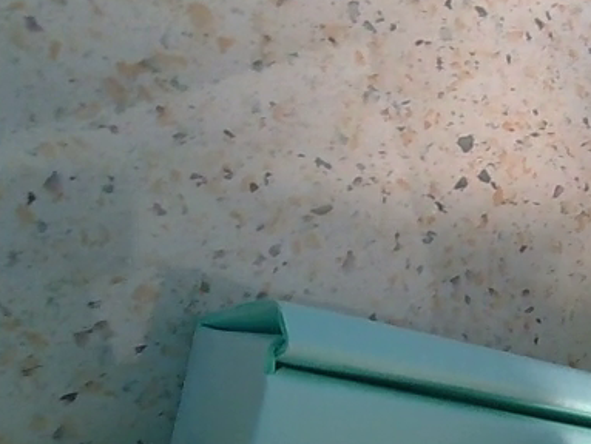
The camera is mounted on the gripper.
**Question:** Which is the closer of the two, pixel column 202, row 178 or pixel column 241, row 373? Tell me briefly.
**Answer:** That's pixel column 241, row 373.

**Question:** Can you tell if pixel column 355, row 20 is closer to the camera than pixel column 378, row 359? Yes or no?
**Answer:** No

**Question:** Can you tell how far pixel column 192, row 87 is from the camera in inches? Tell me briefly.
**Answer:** It's roughly 4.3 inches from the lens.

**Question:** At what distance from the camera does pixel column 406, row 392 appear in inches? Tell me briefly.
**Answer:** 3.1 inches or so.

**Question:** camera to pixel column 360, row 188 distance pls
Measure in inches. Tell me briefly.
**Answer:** Its depth is about 4.8 inches.

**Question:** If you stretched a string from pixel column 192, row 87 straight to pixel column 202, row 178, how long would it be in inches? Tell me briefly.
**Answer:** Looks like 0.6 inches.

